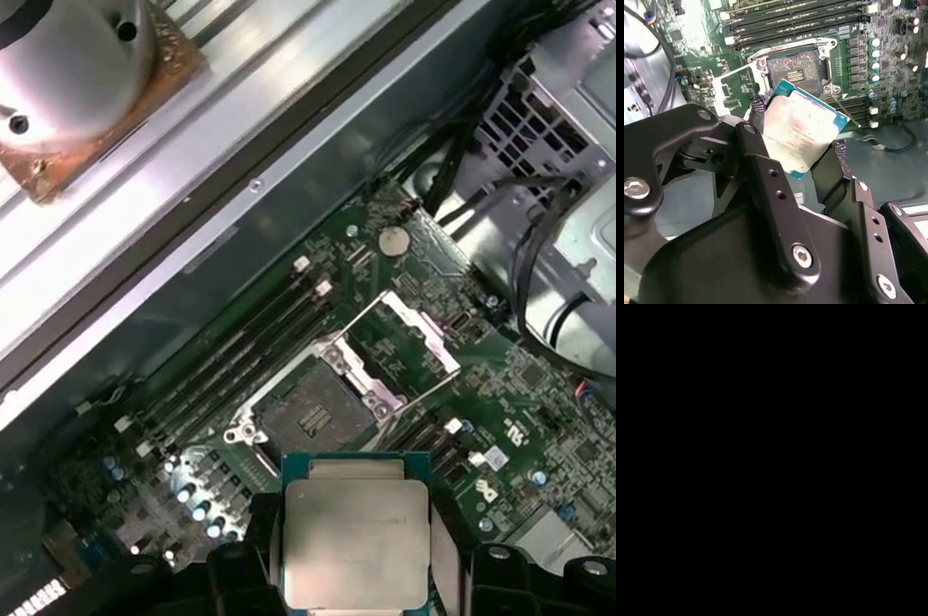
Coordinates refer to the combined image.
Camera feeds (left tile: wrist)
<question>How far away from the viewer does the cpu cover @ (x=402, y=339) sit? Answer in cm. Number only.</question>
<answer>32</answer>
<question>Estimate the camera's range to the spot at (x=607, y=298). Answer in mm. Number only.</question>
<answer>241</answer>
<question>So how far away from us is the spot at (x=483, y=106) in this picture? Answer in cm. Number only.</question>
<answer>31</answer>
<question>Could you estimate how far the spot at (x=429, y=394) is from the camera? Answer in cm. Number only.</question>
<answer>32</answer>
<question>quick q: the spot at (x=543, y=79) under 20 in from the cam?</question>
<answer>yep</answer>
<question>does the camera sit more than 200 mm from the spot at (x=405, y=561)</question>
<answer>nope</answer>
